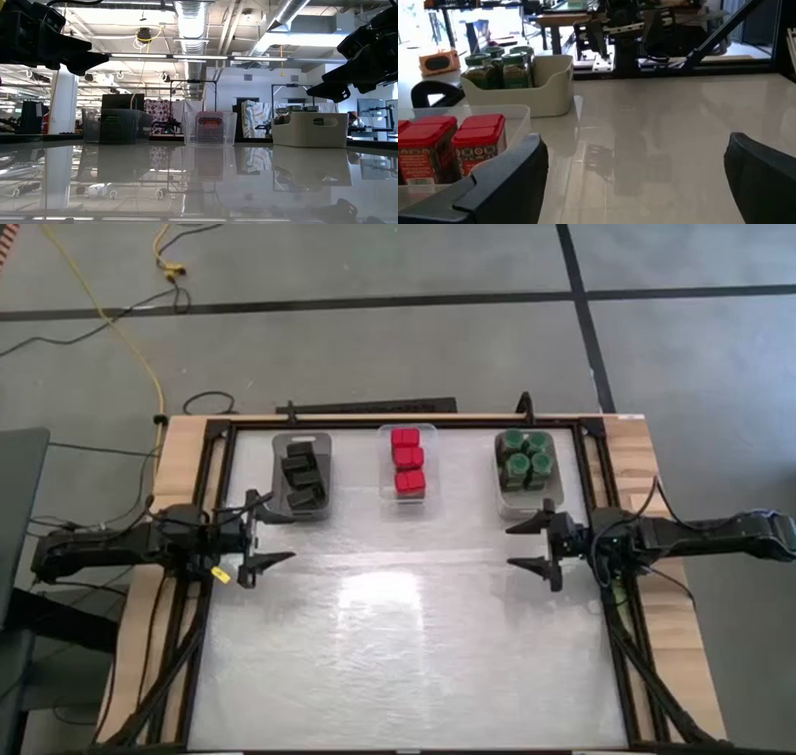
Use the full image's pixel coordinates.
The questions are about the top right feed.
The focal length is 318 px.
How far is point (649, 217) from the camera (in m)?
0.280
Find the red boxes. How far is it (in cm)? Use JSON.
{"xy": [422, 149], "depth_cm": 30.6}
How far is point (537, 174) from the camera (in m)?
0.092
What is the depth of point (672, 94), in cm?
50.7
